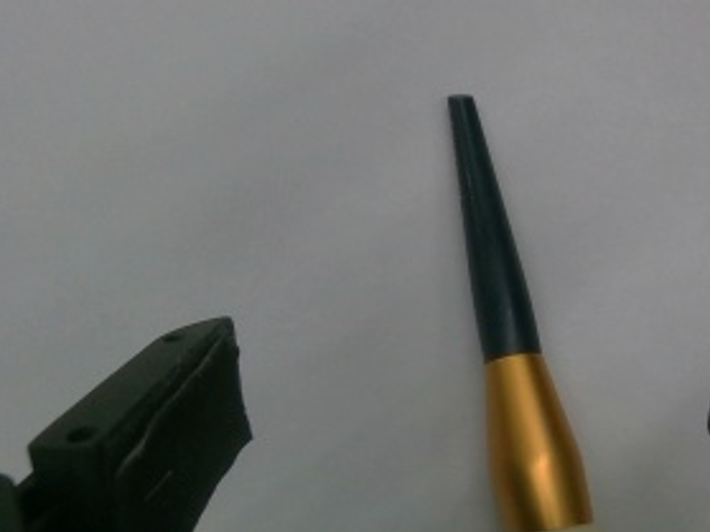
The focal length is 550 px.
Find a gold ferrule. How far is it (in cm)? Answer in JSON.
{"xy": [535, 464], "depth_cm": 15.3}
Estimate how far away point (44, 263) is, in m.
0.185
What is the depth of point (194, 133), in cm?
19.8
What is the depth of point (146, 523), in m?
0.067
